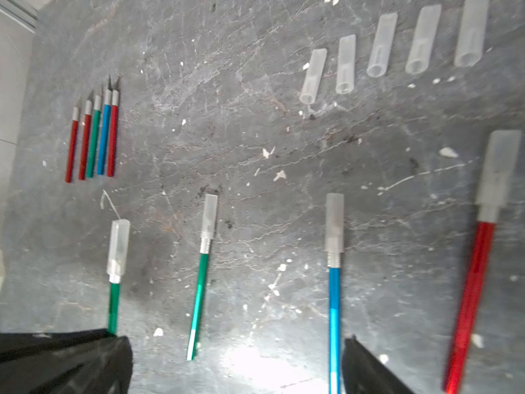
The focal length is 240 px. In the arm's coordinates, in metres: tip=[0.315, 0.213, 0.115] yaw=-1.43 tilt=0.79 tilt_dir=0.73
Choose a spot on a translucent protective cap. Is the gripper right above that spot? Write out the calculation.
Translucent protective cap: pixel (314, 71)
Where the gripper would land: (306, 304)
Offset right in the image ≈ 0.017 m
Offset up in the image ≈ 0.175 m
Image right, in the arm's axes = (cos(yaw), sin(yaw)) = (cos(-1.43), sin(-1.43)) = (0.140, -0.990)
Image up, in the arm's axes = (-sin(yaw), cos(yaw)) = (0.990, 0.140)
Move = offset right × image right + offset up × image up = 0.017 × (0.140, -0.990) + 0.175 × (0.990, 0.140) = (0.176, 0.008) m
New position = tip + move = (0.315, 0.213) + (0.176, 0.008) = (0.491, 0.221) m
Distance to move = √(0.176² + 0.008²) = 0.176 m
Lined up (within 0.02 m)? 0.176 ≥ 0.02, so no
